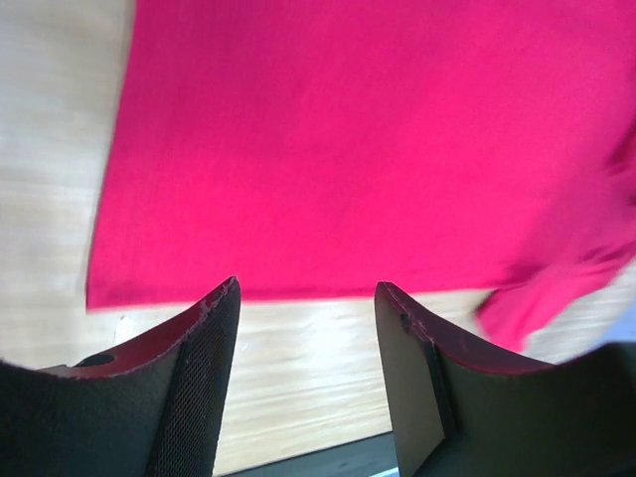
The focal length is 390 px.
Of the surface at (x=515, y=202) and the surface at (x=285, y=34), the one farther from the camera is the surface at (x=515, y=202).
The depth at the surface at (x=109, y=225) is 0.203 m.
Seen from the camera, the surface at (x=491, y=305) lies at a depth of 0.428 m.
Comparing the surface at (x=429, y=243) with the surface at (x=96, y=52), the object at greater depth is the surface at (x=429, y=243).
The distance from the camera to the surface at (x=408, y=274) is 0.336 m.
